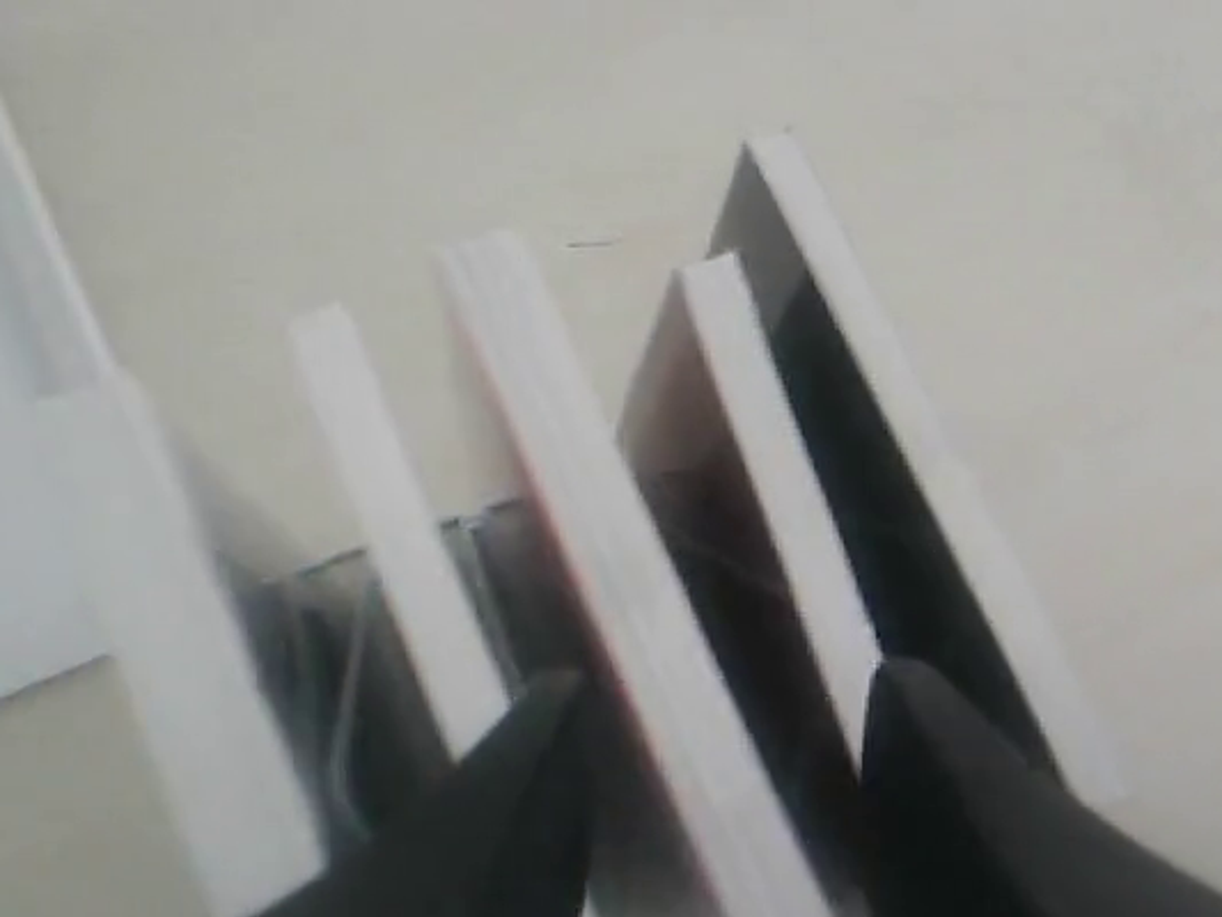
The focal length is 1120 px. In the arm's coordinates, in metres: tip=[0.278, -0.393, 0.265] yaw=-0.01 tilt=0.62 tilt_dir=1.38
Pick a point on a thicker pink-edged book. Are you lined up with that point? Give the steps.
Thicker pink-edged book: pixel (645, 645)
Where the gripper would land, going straight down: (684, 795)
Gap right in the picture ≈ -0.007 m
Gap up in the picture ≈ 0.025 m
Picture right, in the arm's axes = (cos(yaw), sin(yaw)) = (cos(-0.01), sin(-0.01)) = (1.000, -0.010)
Picture up, in the arm's axes = (-sin(yaw), cos(yaw)) = (0.010, 1.000)
Move = gap right * picture right + gap up * picture up = -0.007 * (1.000, -0.010) + 0.025 * (0.010, 1.000) = (-0.007, 0.025) m
Target = tip + move = (0.278, -0.393) + (-0.007, 0.025) = (0.271, -0.368) m
Distance to move = sqrt((-0.007)^2 + 0.025^2) = 0.026 m
Lined up (within 0.02 m)? 0.026 >= 0.02, so no
